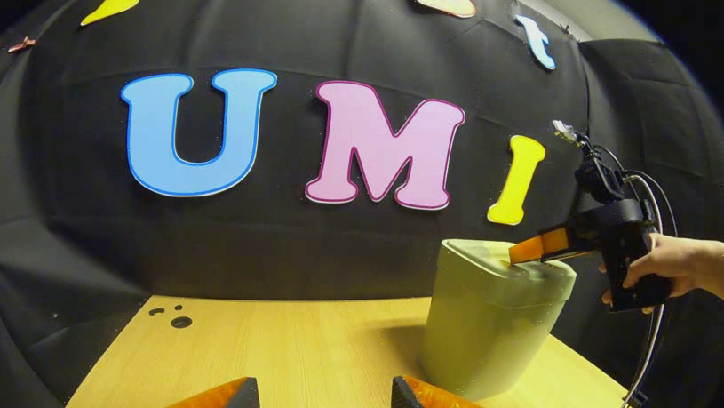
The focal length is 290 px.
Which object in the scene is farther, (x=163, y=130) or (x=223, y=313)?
(x=223, y=313)

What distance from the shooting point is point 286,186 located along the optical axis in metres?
0.593

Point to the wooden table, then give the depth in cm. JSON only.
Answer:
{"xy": [301, 346], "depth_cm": 51.4}

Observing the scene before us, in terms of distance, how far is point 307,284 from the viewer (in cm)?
67.5

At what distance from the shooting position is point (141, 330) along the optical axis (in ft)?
1.443

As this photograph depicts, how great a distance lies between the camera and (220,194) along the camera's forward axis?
55.6 centimetres

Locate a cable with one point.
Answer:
(649, 346)

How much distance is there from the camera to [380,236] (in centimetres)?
68.3

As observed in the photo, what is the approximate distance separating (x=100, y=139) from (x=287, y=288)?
621 millimetres

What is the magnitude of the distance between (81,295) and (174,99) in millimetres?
645

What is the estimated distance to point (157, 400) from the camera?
0.260 meters

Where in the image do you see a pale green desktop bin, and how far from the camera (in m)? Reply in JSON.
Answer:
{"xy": [492, 324], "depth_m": 0.348}

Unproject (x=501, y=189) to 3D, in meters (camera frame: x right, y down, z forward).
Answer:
(0.392, -0.061, 0.737)

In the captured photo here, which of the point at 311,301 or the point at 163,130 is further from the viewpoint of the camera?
the point at 311,301

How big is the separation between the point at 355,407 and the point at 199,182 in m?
0.561

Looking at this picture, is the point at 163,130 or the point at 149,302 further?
the point at 149,302

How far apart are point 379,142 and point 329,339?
50.5cm

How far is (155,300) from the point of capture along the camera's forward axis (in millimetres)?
583

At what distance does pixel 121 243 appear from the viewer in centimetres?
48.7

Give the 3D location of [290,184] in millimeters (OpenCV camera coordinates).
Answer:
(-151, -50, 593)
